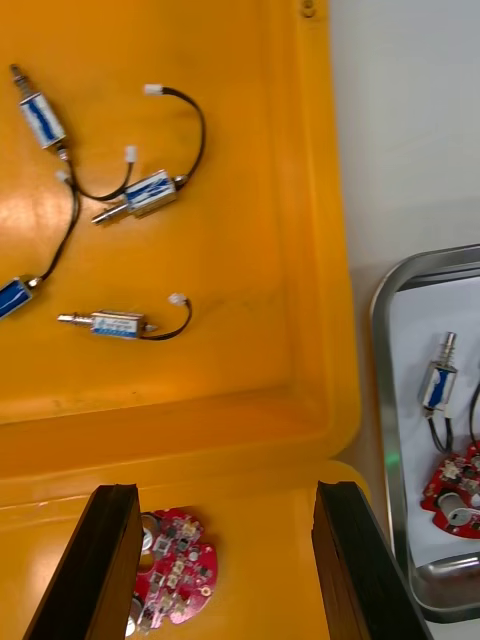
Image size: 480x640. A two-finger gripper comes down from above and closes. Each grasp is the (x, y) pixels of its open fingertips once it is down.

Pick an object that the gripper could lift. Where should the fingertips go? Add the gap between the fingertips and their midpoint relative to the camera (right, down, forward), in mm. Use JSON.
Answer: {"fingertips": [[407, 362], [461, 376]], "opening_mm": 42, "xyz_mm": [142, 41, 271]}

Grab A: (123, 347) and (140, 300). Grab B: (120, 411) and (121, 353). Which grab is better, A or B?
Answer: A

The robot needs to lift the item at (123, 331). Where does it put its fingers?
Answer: [[119, 350], [129, 294]]

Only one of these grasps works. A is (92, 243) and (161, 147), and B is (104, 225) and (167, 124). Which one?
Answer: A

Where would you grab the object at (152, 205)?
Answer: [[111, 142], [194, 204]]

